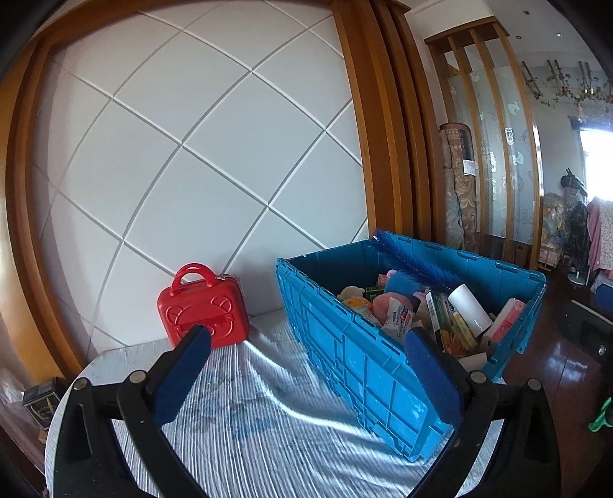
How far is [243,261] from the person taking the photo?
0.91m

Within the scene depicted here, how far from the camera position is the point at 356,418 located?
43.3cm

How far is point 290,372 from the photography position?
62.0 cm

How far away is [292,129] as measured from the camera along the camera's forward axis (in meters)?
0.85

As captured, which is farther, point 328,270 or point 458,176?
point 458,176

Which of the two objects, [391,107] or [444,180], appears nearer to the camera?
[391,107]

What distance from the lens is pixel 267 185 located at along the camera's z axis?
0.87m

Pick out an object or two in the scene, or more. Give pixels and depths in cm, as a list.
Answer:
- rolled carpet [459,183]: 112.6 cm
- blue plastic crate [357,356]: 30.4 cm
- blue feather duster [406,264]: 47.6 cm
- striped tablecloth [244,413]: 48.4 cm
- white roll [469,308]: 34.6 cm
- red toy suitcase [205,307]: 68.8 cm

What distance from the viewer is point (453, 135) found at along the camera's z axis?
3.458ft

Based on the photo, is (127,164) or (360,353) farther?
(127,164)

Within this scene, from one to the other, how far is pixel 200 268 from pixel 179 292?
10.7 centimetres

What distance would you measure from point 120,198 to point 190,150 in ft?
1.06

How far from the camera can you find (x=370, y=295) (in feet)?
1.98

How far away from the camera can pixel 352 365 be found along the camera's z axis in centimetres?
32.4

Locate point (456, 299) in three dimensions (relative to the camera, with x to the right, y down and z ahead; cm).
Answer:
(28.1, 7.5, 36.9)

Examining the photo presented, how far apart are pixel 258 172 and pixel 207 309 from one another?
0.53 m

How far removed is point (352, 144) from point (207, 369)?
1.07m

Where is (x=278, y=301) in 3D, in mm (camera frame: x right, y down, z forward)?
(-118, 181, 1001)
